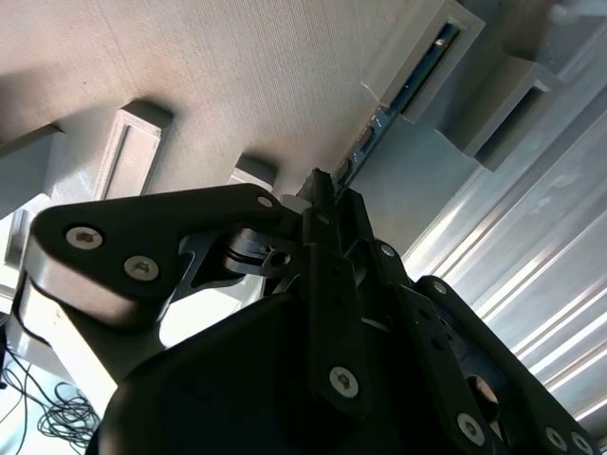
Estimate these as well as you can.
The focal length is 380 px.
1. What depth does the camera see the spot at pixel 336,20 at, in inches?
About 5.2 in from the camera.
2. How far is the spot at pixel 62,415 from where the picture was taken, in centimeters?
144.3 cm, roughly.
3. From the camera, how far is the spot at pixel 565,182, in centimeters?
The depth is 16.7 cm.
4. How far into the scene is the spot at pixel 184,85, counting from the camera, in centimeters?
It's roughly 14.4 cm from the lens.
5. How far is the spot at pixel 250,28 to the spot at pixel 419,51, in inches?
roughly 2.4 in
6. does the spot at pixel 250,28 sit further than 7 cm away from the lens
yes
